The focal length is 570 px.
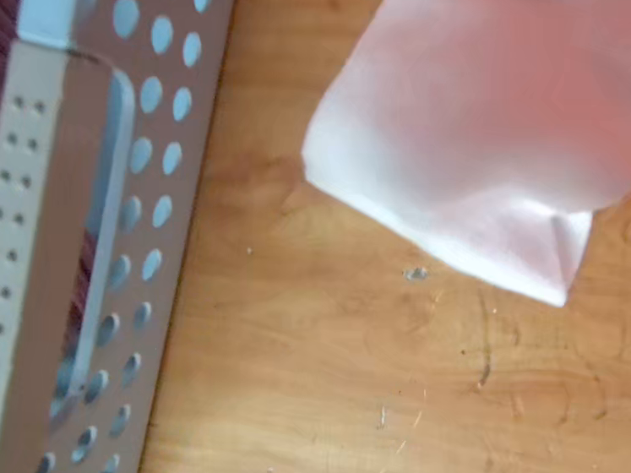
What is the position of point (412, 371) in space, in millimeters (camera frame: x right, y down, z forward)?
(32, 39, 177)

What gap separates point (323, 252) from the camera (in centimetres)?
18.5

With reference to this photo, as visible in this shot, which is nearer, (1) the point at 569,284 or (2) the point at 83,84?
(2) the point at 83,84

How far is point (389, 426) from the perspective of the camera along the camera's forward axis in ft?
0.590

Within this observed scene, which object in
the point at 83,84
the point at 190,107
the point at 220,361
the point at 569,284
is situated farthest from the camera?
the point at 220,361

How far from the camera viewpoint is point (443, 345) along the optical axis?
0.568 ft

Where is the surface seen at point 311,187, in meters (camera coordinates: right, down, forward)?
(0.000, -0.015, 0.185)

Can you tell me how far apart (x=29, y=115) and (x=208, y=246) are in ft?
0.296

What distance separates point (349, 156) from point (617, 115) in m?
0.069

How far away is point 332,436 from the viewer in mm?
186

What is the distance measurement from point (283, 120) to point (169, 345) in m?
0.081

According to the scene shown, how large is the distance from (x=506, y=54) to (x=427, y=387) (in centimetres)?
9.6

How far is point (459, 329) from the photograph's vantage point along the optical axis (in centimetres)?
17.1

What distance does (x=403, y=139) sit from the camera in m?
0.139

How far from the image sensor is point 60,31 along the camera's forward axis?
0.110m

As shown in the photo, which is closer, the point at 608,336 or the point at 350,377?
the point at 608,336

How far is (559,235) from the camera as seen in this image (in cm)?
14.5

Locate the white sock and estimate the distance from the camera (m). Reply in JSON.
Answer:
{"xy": [626, 29], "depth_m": 0.139}
